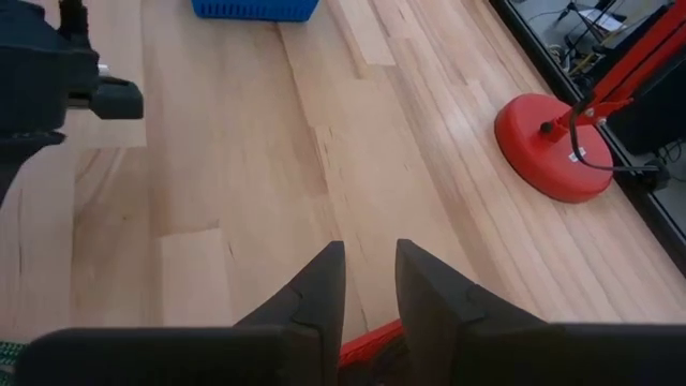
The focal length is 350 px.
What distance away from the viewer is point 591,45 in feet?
7.45

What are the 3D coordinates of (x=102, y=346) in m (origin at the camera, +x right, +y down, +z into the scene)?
(-0.024, 0.015, 0.034)

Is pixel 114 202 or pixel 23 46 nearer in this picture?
pixel 23 46

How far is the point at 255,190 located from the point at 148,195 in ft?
0.26

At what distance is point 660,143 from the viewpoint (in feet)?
6.58

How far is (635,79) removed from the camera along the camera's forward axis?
326mm

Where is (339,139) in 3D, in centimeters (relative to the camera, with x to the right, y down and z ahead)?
(-0.2, -5.3, 33.6)

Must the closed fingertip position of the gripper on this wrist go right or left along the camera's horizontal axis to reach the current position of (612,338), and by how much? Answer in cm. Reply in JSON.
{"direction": "right", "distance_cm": 1.8}

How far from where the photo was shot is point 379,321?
0.854 ft

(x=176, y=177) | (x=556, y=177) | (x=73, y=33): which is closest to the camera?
(x=73, y=33)

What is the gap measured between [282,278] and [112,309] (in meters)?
0.11

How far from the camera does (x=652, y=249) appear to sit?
0.40m

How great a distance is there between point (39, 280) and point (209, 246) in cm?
9.9

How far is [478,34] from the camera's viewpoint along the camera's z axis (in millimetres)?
521

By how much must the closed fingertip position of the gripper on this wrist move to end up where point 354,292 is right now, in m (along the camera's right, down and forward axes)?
(0.000, 0.056, 0.156)

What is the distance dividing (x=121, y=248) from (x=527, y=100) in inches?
17.63

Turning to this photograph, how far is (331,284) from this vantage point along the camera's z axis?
0.07 metres

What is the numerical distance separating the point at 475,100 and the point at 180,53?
0.34 metres

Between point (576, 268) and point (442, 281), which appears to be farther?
point (576, 268)

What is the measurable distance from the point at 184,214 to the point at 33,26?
153 millimetres

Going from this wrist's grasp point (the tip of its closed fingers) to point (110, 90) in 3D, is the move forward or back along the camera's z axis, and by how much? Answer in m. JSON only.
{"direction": "forward", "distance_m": 0.078}

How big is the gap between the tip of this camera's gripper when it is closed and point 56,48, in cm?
12.8

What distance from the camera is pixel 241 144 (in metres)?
0.30

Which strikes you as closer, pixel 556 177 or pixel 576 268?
pixel 576 268

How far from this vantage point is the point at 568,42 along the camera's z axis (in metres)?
2.51

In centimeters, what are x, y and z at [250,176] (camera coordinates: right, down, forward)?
(-7.5, -1.5, 28.7)

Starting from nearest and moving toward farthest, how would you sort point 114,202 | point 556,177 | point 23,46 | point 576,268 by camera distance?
1. point 23,46
2. point 114,202
3. point 576,268
4. point 556,177
